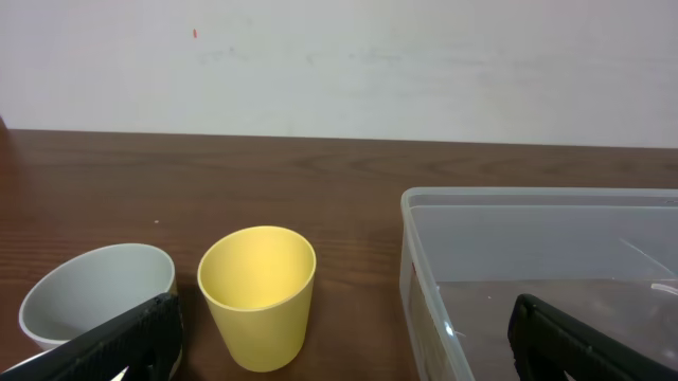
Suppose the yellow cup at x=257, y=265 slid a tiny bit right within the picture. Would its on-screen distance from the white cup at x=113, y=276 grow?
yes

Going sideways from the right border of the picture to the white cup at x=113, y=276, would the path cross the yellow cup at x=257, y=265's horizontal position?
yes

Say someone nudges the container at x=570, y=245 straight toward the middle of the picture. Would it slide right or left?
left

